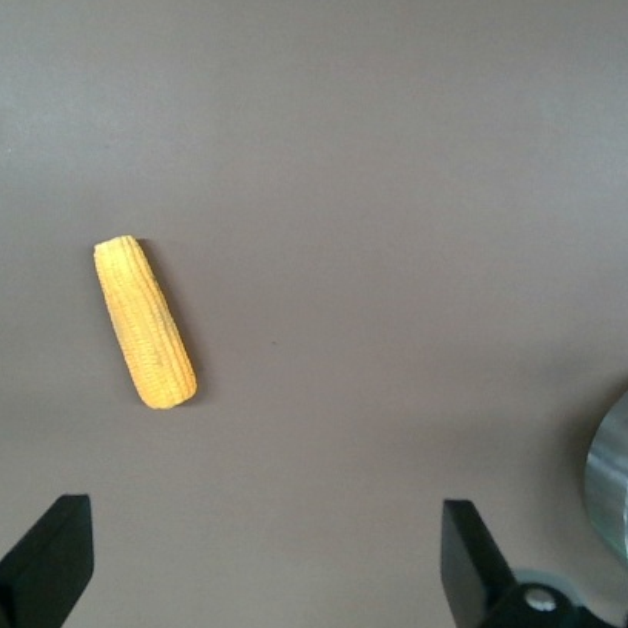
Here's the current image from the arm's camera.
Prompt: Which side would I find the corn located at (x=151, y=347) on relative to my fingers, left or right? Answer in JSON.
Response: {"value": "left"}

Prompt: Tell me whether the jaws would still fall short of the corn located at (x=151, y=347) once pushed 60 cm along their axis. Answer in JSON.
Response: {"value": false}

